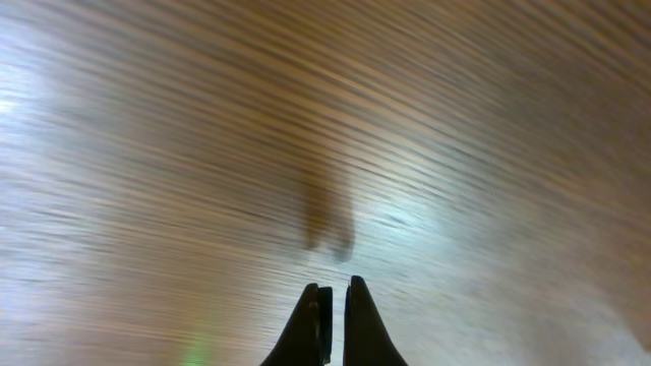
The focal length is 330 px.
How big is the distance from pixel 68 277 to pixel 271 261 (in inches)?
2.39

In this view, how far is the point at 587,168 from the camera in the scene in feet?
0.272

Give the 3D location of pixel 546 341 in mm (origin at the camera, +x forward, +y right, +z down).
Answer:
(144, 97, 69)

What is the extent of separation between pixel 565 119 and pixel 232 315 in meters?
0.114

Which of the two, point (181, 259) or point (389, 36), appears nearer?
point (389, 36)

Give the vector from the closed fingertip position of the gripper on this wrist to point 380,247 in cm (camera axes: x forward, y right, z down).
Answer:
(0.2, 1.7, -1.5)

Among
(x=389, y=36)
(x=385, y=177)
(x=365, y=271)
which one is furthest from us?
(x=365, y=271)

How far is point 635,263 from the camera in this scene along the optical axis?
0.363ft

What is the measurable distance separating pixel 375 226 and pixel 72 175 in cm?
7.5

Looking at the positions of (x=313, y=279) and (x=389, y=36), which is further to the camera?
(x=313, y=279)

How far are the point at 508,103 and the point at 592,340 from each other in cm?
14.0

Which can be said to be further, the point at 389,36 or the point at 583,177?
the point at 583,177

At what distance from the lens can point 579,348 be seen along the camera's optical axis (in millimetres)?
150

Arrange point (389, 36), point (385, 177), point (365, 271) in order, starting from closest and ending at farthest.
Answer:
point (389, 36)
point (385, 177)
point (365, 271)

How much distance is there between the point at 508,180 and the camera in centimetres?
8.4

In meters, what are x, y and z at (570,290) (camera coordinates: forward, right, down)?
(0.119, 0.089, 0.039)

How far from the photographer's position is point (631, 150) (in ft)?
0.263

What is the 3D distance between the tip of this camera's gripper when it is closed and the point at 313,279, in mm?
11

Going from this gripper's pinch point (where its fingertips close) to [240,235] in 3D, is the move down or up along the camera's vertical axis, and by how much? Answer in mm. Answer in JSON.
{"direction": "up", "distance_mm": 20}

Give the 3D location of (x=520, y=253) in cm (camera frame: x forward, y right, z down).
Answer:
(10.3, 6.1, 2.2)

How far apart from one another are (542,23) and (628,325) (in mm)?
149

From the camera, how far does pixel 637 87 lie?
0.228 ft

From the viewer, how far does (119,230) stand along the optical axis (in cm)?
8.7

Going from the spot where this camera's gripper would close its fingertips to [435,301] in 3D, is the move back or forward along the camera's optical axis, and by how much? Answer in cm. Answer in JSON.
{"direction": "forward", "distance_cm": 2.3}

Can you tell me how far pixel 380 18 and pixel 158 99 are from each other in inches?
1.78

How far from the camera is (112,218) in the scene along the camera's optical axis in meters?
0.084

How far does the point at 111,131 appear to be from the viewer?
69 mm
